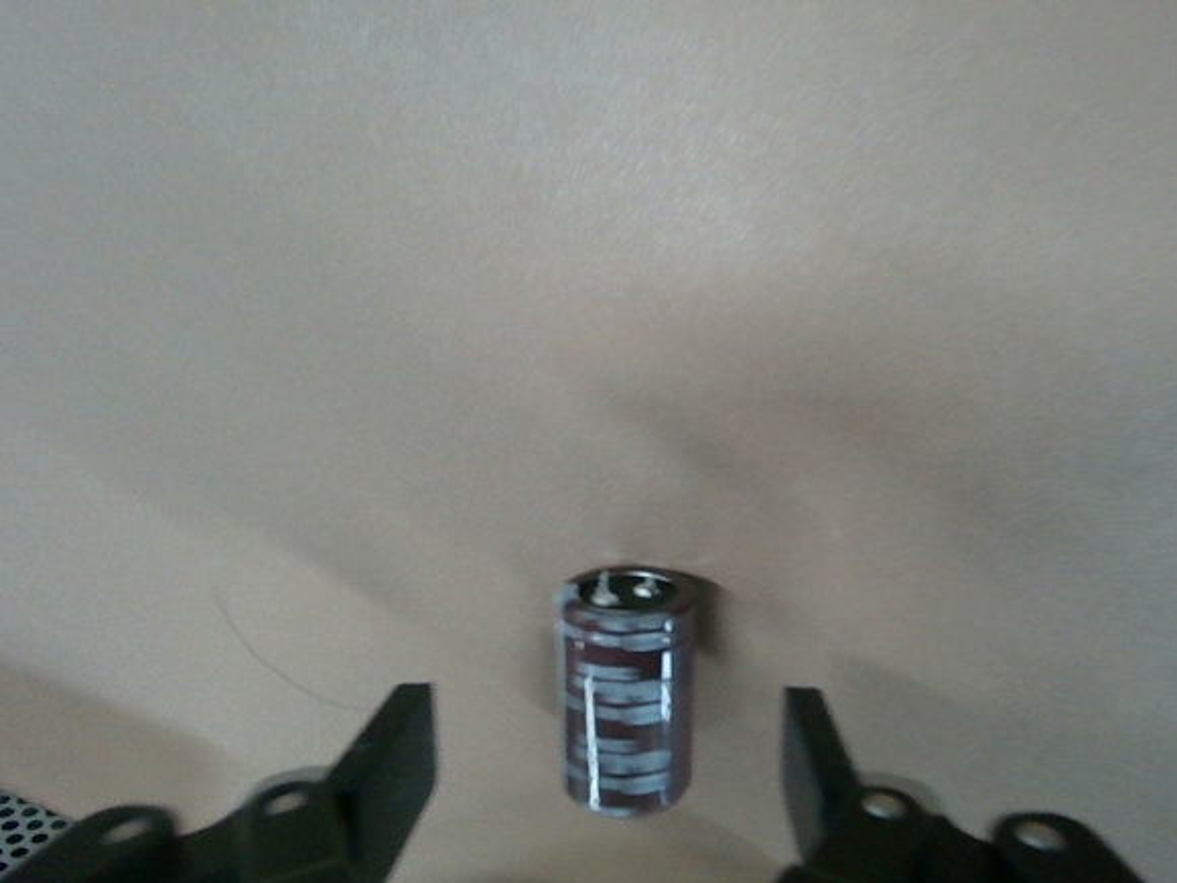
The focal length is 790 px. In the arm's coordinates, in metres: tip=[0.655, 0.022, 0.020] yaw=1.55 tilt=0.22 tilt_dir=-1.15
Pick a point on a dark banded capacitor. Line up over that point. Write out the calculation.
Dark banded capacitor: at (624, 616)
Going straight down, the gripper lands at: (606, 744)
Offset right in the picture ≈ 0.004 m
Offset up in the picture ≈ 0.028 m
Picture right, in the arm's axes = (cos(yaw), sin(yaw)) = (cos(1.55), sin(1.55)) = (0.021, 1.000)
Picture up, in the arm's axes = (-sin(yaw), cos(yaw)) = (-1.000, 0.021)
Move = offset right × picture right + offset up × picture up = 0.004 × (0.021, 1.000) + 0.028 × (-1.000, 0.021) = (-0.028, 0.005) m
Target = tip + move = (0.655, 0.022) + (-0.028, 0.005) = (0.627, 0.027) m
Distance to move = √((-0.028)² + 0.005²) = 0.028 m
Lined up before moving (within 0.02 m)? 0.028 ≥ 0.02, so no
